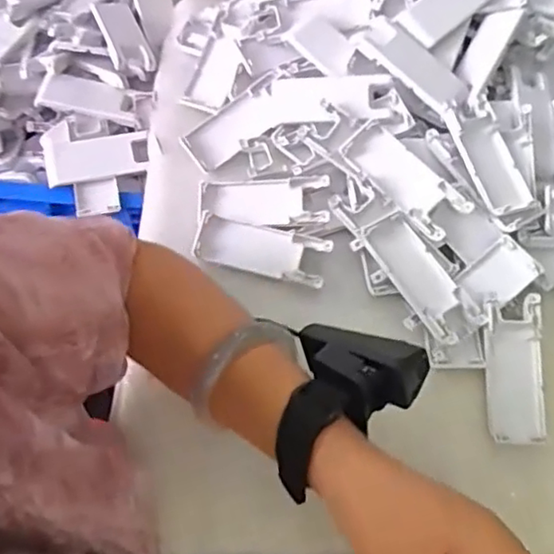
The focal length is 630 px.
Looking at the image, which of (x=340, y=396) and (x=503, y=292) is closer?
(x=340, y=396)

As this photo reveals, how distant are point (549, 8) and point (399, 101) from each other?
174 mm

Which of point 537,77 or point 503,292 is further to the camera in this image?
point 537,77

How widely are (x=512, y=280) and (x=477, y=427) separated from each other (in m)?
0.112

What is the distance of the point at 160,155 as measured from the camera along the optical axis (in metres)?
0.568

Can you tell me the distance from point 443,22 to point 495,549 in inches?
16.81

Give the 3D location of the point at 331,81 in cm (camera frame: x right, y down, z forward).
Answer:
(4.4, -15.9, 50.9)

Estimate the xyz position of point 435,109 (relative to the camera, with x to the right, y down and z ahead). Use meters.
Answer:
(0.130, -0.138, 0.518)

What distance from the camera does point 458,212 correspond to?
1.593ft

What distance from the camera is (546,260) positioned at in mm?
490

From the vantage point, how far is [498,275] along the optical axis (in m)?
0.472

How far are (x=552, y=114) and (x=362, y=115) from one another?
0.164m

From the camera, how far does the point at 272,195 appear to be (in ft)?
1.695

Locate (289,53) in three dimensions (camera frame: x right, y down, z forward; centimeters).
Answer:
(1.1, -19.5, 54.7)

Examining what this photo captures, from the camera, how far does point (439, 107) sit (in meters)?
0.506

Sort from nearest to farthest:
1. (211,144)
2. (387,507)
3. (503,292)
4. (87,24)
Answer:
(387,507) → (503,292) → (211,144) → (87,24)

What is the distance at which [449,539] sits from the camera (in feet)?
0.924

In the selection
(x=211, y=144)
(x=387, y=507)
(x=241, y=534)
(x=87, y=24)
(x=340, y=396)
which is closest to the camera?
(x=387, y=507)

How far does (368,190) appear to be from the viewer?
0.481 metres

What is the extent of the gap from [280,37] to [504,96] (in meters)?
0.201

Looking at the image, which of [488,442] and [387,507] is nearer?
[387,507]

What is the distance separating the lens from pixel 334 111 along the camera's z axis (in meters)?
0.499

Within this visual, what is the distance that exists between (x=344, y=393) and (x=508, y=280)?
20.7 centimetres
